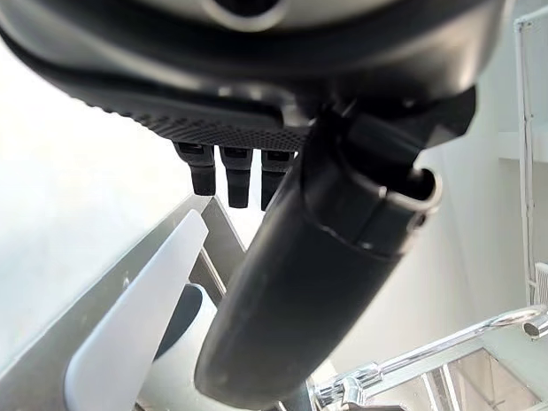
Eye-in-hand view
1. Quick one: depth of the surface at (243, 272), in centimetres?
7.0 centimetres
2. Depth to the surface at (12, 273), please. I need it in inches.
3.7 inches
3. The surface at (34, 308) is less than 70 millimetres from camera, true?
no
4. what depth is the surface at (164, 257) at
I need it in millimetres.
175 millimetres
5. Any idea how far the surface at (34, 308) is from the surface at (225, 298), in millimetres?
72 millimetres
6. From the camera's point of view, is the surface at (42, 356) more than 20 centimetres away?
no
